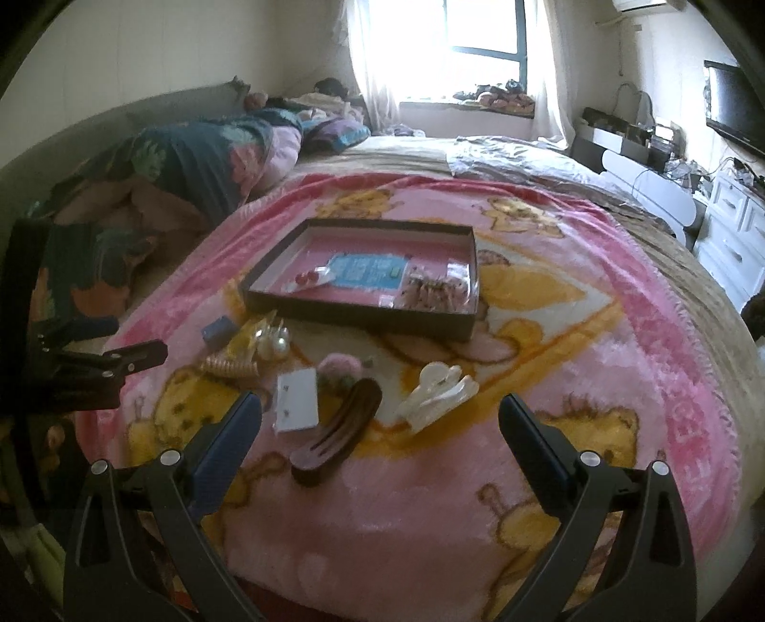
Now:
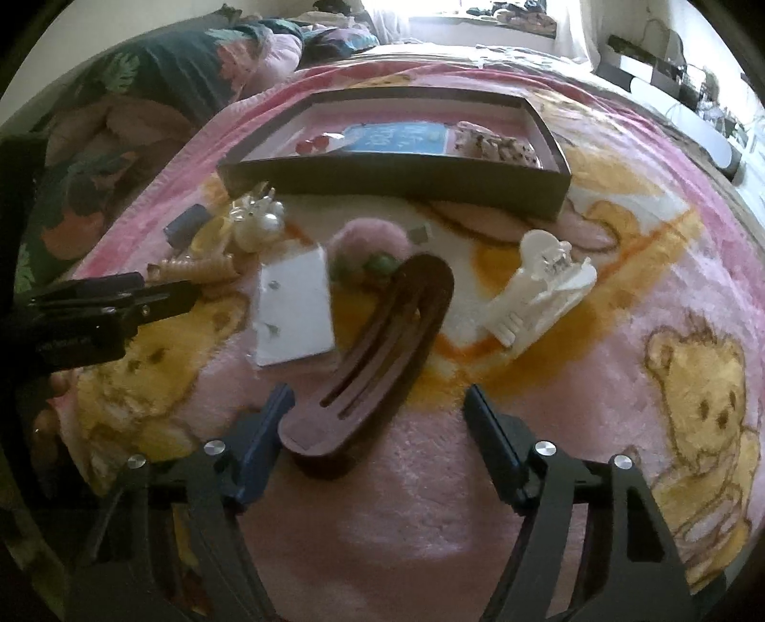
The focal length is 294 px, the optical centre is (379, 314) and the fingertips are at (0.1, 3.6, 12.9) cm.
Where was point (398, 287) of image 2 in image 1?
[353, 395]
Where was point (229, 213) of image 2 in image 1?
[254, 334]
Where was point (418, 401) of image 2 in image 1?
[359, 451]
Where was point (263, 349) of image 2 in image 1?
[280, 423]
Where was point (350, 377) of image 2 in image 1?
[325, 438]
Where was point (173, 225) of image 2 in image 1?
[209, 329]
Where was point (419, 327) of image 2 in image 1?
[361, 416]
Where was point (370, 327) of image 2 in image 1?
[337, 415]
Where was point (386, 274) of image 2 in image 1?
[348, 387]
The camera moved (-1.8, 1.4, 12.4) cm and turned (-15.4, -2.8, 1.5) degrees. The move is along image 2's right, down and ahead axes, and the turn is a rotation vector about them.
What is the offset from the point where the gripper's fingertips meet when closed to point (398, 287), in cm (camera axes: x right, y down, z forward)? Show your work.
Match in image 1: (353, 395)
Lens distortion: small
Corrected for the turn = (353, 395) rotated by (15.4, 2.8, -1.5) degrees = (369, 314)
Shift in x = 369 - 398 = -29 px
Pixels from centre = 369 - 379 = -10 px
Depth = (focal length * move right - pixels from centre * move ahead) / shift = (294 * (-1.8) - (-10) * 12.4) / (-29) = (-529.2 - (-124)) / (-29) = -405.2 / (-29) = 14.0 cm
Right of the camera = (x - centre x) * depth / focal length = (398 - 379) * 14.0 / 294 = 0.9 cm
Down from the camera = (y - centre y) * depth / focal length = (287 - 314) * 14.0 / 294 = -1.3 cm
From the fingertips = (right, down, depth) - fingertips = (0.9, -1.3, 14.0) - (0.1, 3.6, 12.9) = (0.8, -4.9, 1.1) cm
Would the fingertips close on that exact spot? no
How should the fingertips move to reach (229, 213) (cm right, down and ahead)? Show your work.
Match in image 1: (254, 334)
Lens distortion: too large to triangulate
Depth: about 18.5 cm
Right of the camera: about -11.0 cm
Down from the camera: about -7.3 cm
From the fingertips = (right, down, depth) - fingertips = (-11.0, -7.3, 18.5) - (0.1, 3.6, 12.9) = (-11.1, -10.9, 5.6) cm
Would the fingertips close on that exact spot? no
